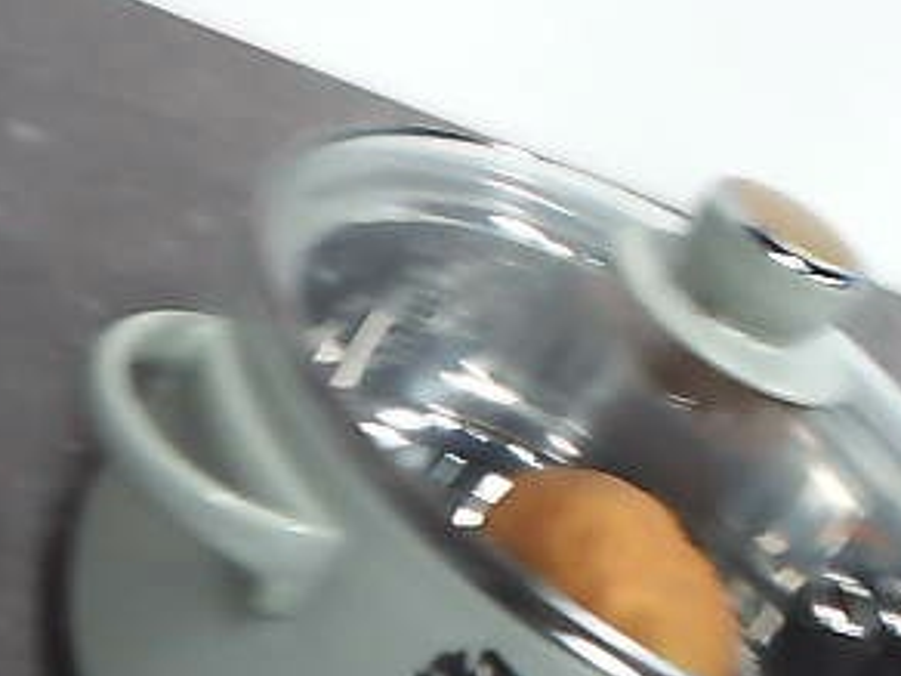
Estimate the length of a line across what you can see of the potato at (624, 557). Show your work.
Physical size ≈ 7.0 cm
Opposite edges: (513, 491), (738, 626)
Apparent size = sqrt((738 - 513)^2 + (626 - 491)^2) = 262 px
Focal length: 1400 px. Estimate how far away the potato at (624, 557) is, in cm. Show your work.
Distance from the camera = focal length * physical size / apparent size = 1400 * 7.0 / 262 = 37.4 cm
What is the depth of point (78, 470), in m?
0.45
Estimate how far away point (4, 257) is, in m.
0.52
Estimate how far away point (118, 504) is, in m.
0.34
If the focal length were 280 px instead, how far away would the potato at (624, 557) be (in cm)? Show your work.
Distance from the camera = focal length * physical size / apparent size = 280 * 7.0 / 262 = 7.5 cm
